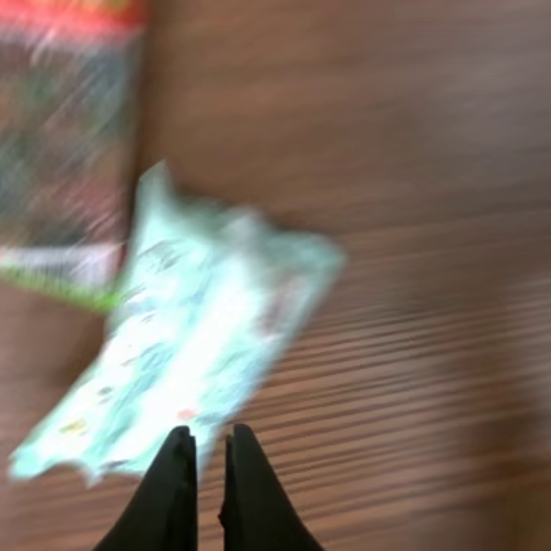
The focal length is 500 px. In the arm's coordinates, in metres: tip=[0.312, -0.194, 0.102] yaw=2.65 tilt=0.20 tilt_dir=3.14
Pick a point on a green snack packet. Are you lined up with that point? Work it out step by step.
Green snack packet: pixel (228, 277)
Spot straight below the gripper: (162, 269)
Gap right in the image ≈ 0.025 m
Gap up in the image ≈ -0.004 m
Image right, in the arm's axes = (cos(yaw), sin(yaw)) = (cos(2.65), sin(2.65)) = (-0.882, 0.472)
Image up, in the arm's axes = (-sin(yaw), cos(yaw)) = (-0.472, -0.882)
Move = gap right · image right + gap up · image up = 0.025 · (-0.882, 0.472) + (-0.004) · (-0.472, -0.882) = (-0.020, 0.015) m
Target = tip + move = (0.312, -0.194) + (-0.020, 0.015) = (0.292, -0.179) m
Length of the move = √((-0.020)² + 0.015²) = 0.025 m
Lined up (within 0.02 m)? 0.025 ≥ 0.02, so no
